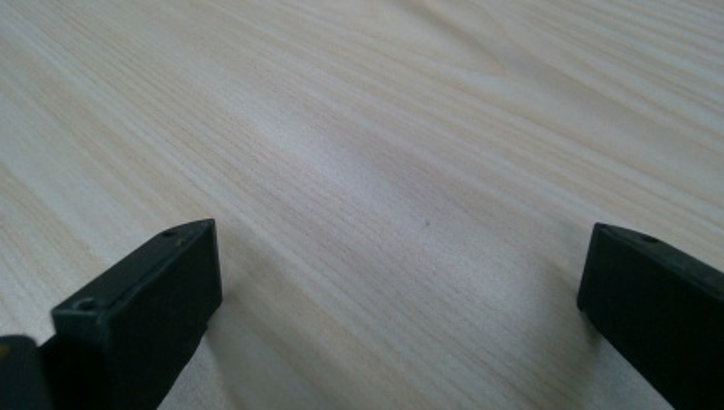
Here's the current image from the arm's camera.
Q: Which is closer to where the photo was taken from, the spot at pixel (308, 258) or the spot at pixel (531, 79)?
A: The spot at pixel (308, 258)
Q: Which is closer to where the photo was taken from, the spot at pixel (700, 149) or the spot at pixel (166, 366)?
A: The spot at pixel (166, 366)
Q: Which is closer to where the photo was taken from, the spot at pixel (376, 304) or the spot at pixel (680, 122)?
A: The spot at pixel (376, 304)
